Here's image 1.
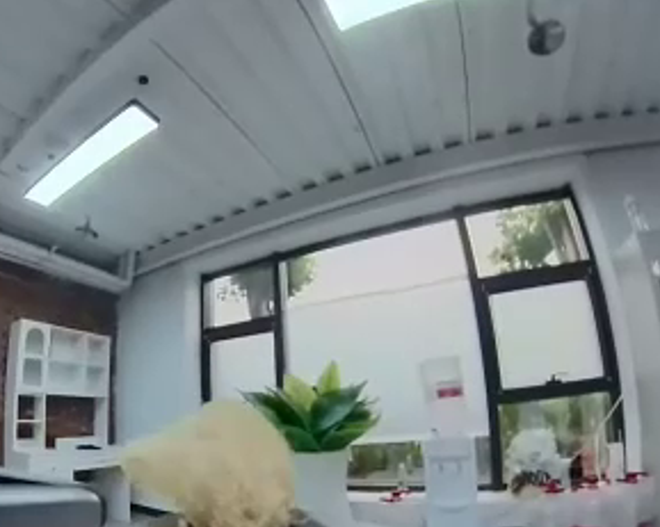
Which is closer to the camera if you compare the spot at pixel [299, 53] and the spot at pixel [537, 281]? spot at pixel [299, 53]
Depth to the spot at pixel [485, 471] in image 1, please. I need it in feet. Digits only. 7.1
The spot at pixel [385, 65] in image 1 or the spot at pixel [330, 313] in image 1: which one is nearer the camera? spot at pixel [385, 65] in image 1
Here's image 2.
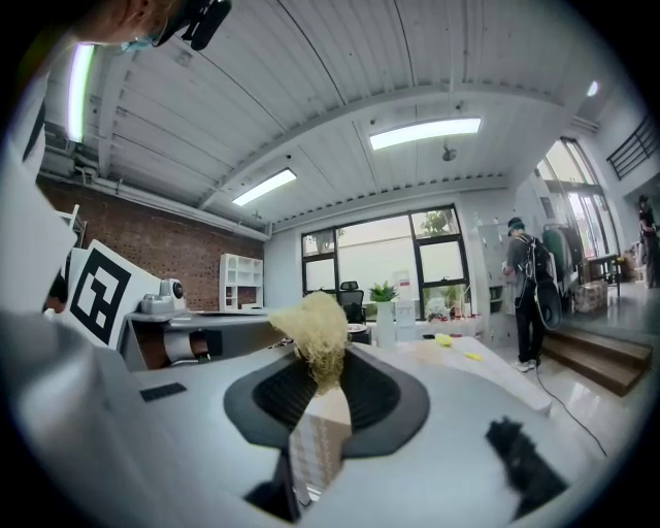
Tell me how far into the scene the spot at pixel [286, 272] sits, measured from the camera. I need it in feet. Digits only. 12.2
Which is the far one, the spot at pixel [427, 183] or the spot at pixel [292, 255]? spot at pixel [292, 255]
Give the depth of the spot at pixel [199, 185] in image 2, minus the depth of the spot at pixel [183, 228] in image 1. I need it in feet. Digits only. -4.4
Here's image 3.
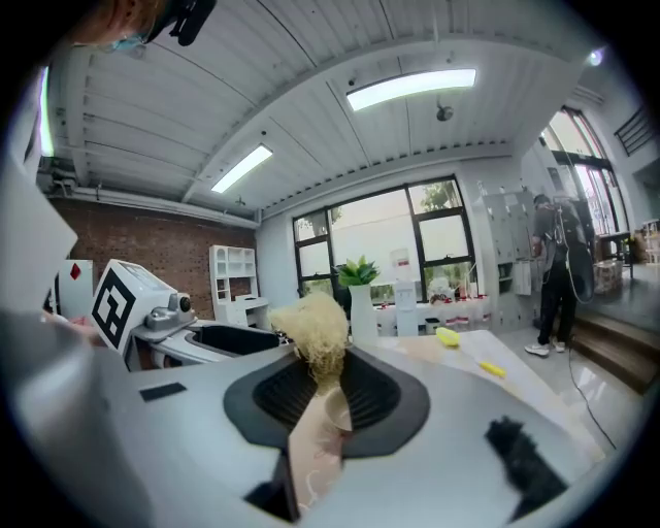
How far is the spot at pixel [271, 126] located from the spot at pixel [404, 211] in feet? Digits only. 8.2
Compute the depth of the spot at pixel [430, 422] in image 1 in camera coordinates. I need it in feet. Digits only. 6.4
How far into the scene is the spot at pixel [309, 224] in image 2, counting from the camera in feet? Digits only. 11.9
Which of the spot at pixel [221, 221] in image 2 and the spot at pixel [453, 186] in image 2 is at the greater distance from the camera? spot at pixel [221, 221] in image 2
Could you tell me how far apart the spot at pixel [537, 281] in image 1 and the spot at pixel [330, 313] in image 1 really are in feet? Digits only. 5.6
